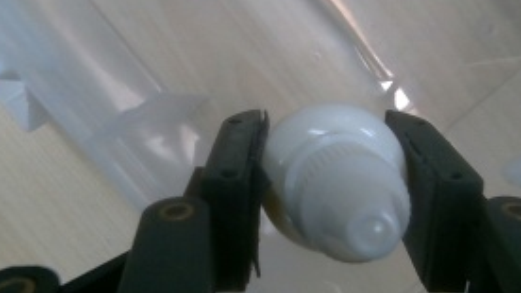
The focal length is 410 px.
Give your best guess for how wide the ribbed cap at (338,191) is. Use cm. It's about 2.2 centimeters across.
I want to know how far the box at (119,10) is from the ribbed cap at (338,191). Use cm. My estimate is 17.6 centimeters.
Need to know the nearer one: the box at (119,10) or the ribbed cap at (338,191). The ribbed cap is nearer.
